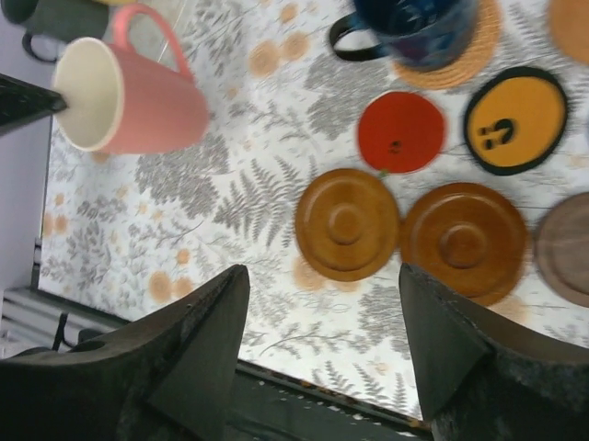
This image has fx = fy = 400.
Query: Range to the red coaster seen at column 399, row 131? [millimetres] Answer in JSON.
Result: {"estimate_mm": 365}
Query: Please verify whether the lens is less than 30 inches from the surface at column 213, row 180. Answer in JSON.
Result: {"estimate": true}
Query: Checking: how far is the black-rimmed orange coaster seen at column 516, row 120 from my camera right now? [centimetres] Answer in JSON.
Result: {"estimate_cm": 31.5}
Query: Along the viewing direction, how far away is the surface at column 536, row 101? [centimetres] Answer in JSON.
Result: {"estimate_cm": 30.8}
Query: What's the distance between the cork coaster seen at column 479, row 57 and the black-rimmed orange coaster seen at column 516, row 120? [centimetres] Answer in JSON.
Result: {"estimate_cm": 6.5}
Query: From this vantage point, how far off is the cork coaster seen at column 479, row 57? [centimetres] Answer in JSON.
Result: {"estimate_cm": 33.0}
